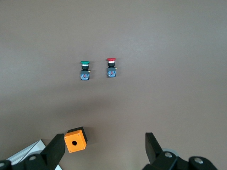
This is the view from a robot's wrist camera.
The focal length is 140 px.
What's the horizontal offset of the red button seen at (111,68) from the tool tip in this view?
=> right 0.3 centimeters
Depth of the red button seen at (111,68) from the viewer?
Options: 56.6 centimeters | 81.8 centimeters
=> 56.6 centimeters
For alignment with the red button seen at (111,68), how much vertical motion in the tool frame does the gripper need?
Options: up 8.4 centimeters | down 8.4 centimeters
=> up 8.4 centimeters
